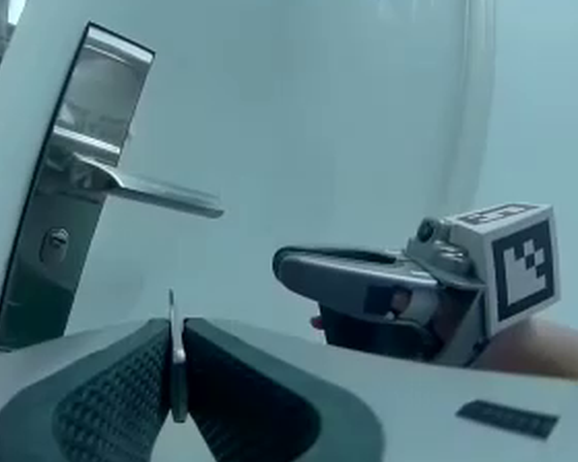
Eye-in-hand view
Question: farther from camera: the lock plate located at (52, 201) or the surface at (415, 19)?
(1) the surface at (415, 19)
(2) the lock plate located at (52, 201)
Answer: (1) the surface at (415, 19)

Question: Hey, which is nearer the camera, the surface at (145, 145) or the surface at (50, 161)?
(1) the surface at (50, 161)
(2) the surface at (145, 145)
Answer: (1) the surface at (50, 161)

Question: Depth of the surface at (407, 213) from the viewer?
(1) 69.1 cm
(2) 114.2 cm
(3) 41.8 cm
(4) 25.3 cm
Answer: (1) 69.1 cm

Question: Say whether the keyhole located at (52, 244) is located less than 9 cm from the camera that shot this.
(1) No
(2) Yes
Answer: (1) No

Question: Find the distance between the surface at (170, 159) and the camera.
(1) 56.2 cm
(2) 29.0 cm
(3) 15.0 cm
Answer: (2) 29.0 cm

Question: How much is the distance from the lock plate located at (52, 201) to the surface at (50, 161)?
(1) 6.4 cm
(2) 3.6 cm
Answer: (2) 3.6 cm

